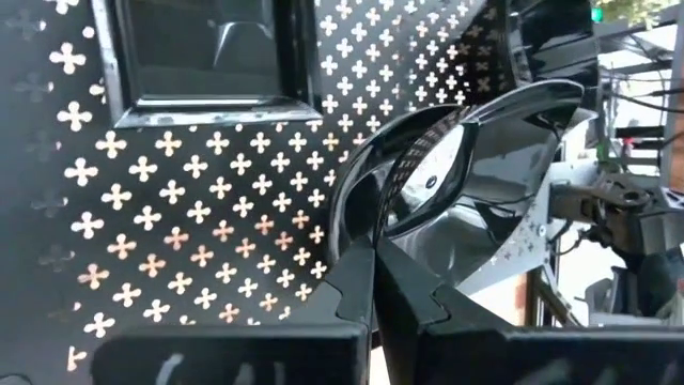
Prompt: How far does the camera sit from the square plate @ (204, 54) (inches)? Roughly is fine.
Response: 4

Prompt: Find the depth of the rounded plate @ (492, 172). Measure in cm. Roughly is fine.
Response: 13

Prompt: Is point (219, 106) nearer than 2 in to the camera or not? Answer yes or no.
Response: No

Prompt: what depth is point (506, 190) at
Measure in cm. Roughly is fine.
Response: 14

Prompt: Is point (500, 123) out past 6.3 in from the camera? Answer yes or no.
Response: No

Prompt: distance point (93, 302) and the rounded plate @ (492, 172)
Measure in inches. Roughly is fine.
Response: 6

